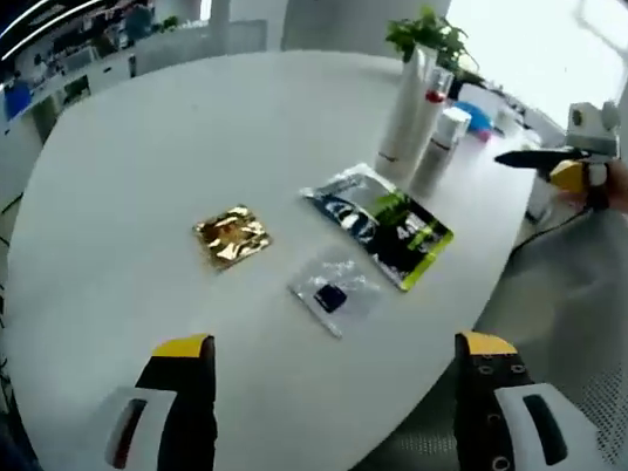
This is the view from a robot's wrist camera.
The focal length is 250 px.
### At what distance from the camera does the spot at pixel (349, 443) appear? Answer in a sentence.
From where the picture was taken, the spot at pixel (349, 443) is about 13.2 centimetres away.

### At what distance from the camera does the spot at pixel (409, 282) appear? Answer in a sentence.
From where the picture was taken, the spot at pixel (409, 282) is about 22.7 centimetres away.

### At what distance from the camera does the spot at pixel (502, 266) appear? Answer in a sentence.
From where the picture was taken, the spot at pixel (502, 266) is about 25.6 centimetres away.

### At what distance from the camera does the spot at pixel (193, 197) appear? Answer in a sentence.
From where the picture was taken, the spot at pixel (193, 197) is about 26.2 centimetres away.

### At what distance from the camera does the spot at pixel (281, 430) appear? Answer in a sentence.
From where the picture was taken, the spot at pixel (281, 430) is about 13.4 centimetres away.

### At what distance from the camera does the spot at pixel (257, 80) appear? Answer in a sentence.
From where the picture was taken, the spot at pixel (257, 80) is about 56.5 centimetres away.

